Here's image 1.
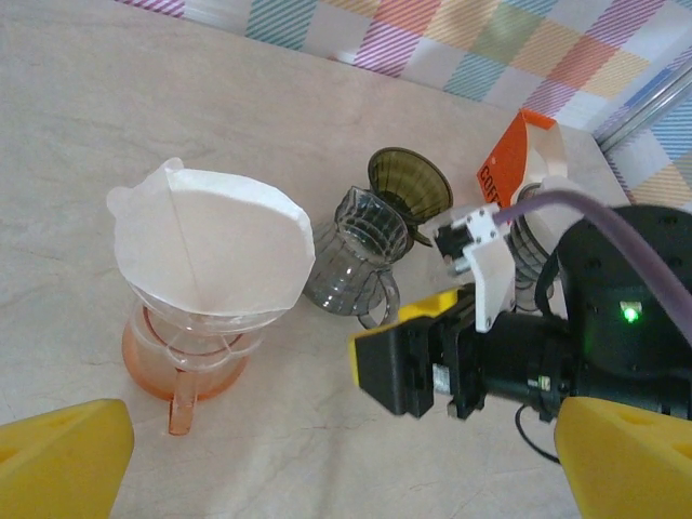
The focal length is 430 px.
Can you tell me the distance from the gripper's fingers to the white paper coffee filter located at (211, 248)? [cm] The gap is 17.8 centimeters.
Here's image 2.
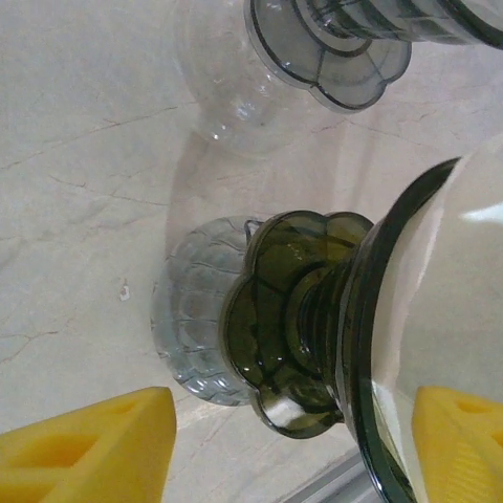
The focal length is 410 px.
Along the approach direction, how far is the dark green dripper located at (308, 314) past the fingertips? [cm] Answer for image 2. 6.5 centimeters forward.
